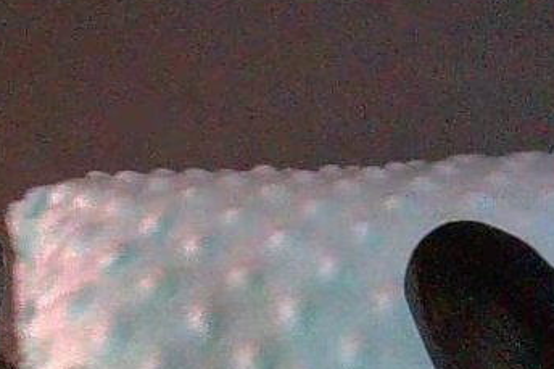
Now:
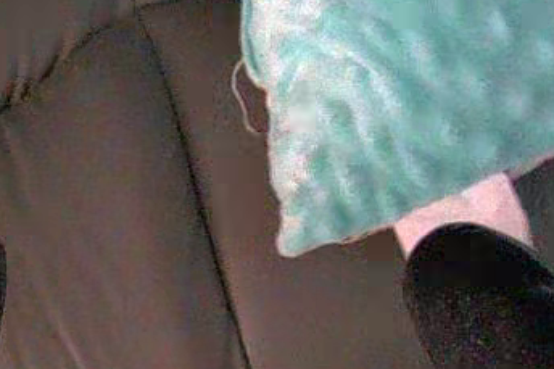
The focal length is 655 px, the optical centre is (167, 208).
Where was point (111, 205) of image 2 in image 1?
out of view
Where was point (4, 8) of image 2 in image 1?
out of view
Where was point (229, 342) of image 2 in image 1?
out of view
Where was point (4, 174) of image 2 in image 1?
out of view
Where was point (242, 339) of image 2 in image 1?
out of view
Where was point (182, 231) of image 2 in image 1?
out of view
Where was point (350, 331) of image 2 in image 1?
out of view
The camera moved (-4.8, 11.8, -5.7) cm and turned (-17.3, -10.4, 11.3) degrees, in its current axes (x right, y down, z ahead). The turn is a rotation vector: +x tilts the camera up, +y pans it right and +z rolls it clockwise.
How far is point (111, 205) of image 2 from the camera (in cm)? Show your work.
In image 1: out of view, so can't triangulate
Depth: about 34.9 cm
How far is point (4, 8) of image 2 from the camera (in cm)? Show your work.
In image 1: out of view, so can't triangulate
Depth: about 40.3 cm
